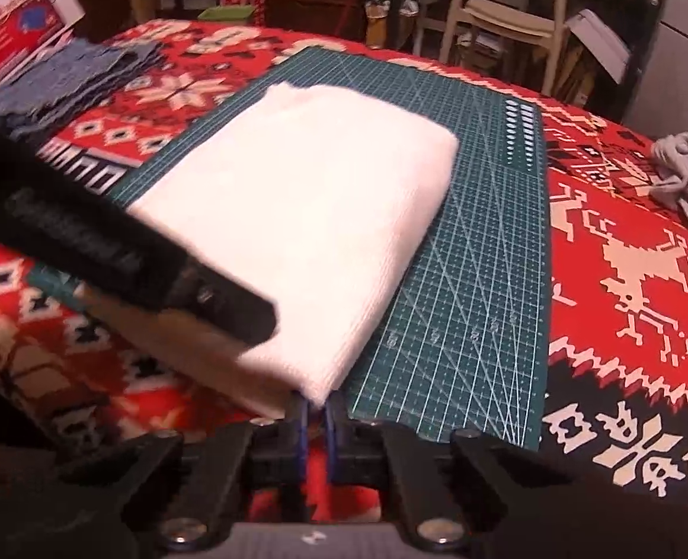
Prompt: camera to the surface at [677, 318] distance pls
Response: approx. 0.251 metres

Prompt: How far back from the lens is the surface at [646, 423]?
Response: approx. 0.195 metres

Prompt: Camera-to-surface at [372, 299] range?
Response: approx. 0.186 metres

